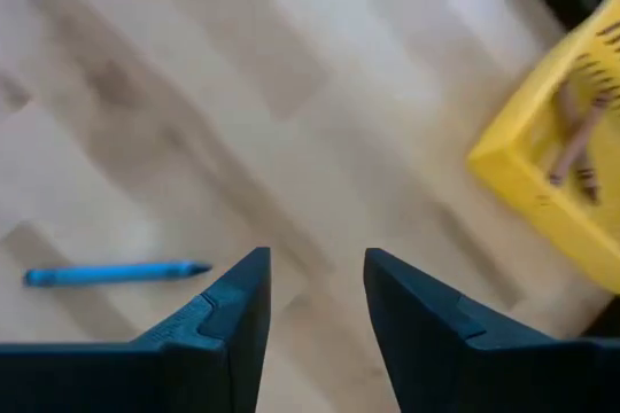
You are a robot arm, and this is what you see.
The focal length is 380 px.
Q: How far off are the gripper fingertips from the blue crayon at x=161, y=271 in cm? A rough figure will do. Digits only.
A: 12
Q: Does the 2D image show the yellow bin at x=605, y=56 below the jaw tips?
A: no
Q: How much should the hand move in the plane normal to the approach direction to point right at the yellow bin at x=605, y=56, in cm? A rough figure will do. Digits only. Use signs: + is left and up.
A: (-17, 6)
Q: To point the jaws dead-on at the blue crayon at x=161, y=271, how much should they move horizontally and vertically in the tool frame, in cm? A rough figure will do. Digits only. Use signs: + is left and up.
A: (8, -4)
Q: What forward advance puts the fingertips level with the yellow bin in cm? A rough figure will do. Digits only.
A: 14
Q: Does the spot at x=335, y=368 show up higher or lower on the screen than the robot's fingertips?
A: lower
